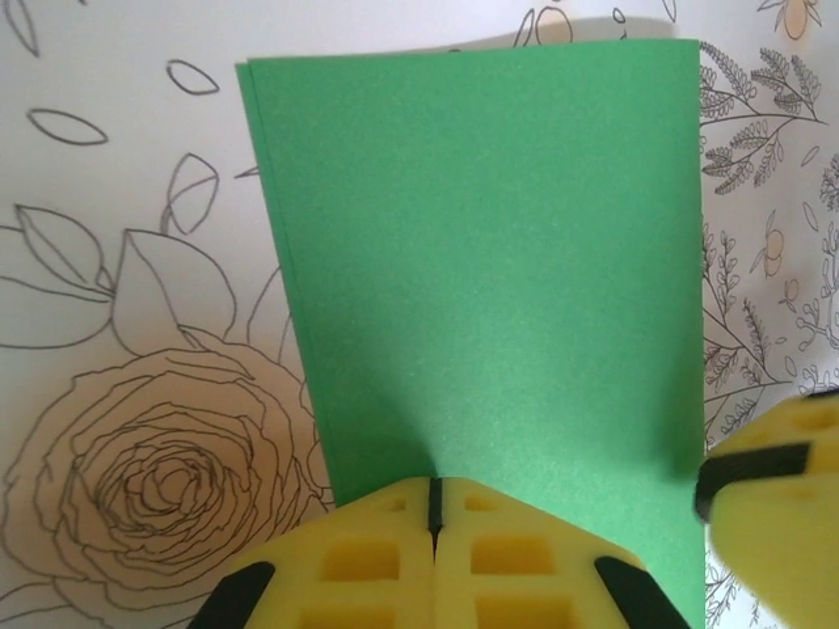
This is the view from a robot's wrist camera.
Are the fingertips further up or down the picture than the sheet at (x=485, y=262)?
down
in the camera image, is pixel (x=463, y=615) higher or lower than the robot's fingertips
lower
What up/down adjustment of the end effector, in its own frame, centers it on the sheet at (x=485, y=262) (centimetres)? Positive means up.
4.0
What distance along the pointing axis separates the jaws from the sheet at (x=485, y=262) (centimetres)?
1.8
